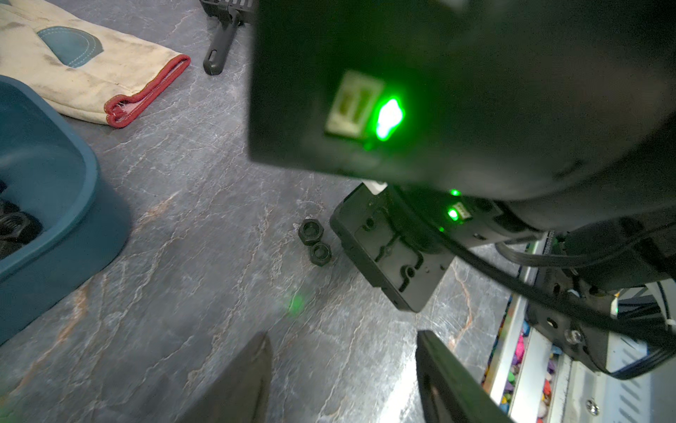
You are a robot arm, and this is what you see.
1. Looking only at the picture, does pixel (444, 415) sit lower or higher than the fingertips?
In the picture, pixel (444, 415) appears lower than the fingertips.
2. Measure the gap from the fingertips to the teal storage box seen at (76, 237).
The teal storage box seen at (76, 237) lies roughly 168 mm from the fingertips.
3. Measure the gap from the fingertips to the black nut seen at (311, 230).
The black nut seen at (311, 230) lies roughly 135 mm from the fingertips.
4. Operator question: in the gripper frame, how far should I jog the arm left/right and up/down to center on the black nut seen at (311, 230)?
To line the gripper up with the black nut seen at (311, 230) in its own frame, it should move 28 mm to the left and 30 mm down.
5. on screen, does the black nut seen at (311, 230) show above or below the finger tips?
In the frame, the black nut seen at (311, 230) is above the finger tips.
